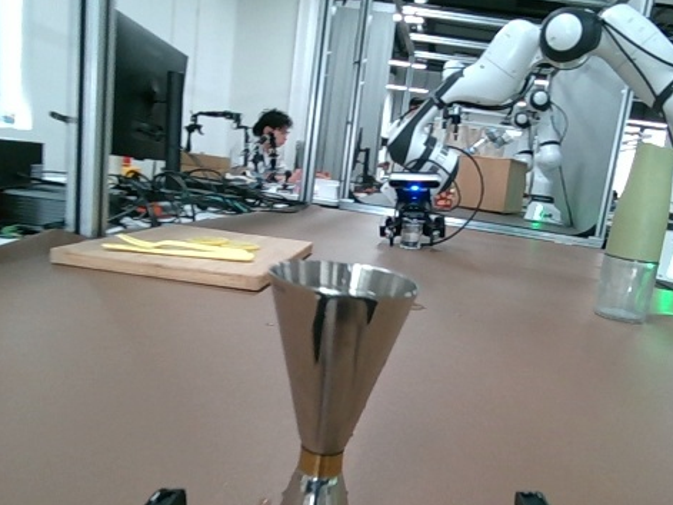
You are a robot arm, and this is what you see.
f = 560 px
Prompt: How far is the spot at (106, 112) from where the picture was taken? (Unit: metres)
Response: 0.783 metres

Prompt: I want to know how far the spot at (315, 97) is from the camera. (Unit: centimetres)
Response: 195.3 centimetres

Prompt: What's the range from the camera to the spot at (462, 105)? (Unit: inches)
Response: 48.8 inches

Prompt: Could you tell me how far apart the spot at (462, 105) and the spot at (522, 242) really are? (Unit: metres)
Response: 0.613 metres

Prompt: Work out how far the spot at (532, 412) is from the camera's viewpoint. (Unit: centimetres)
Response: 36.9 centimetres

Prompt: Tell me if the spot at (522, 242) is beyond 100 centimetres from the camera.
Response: yep

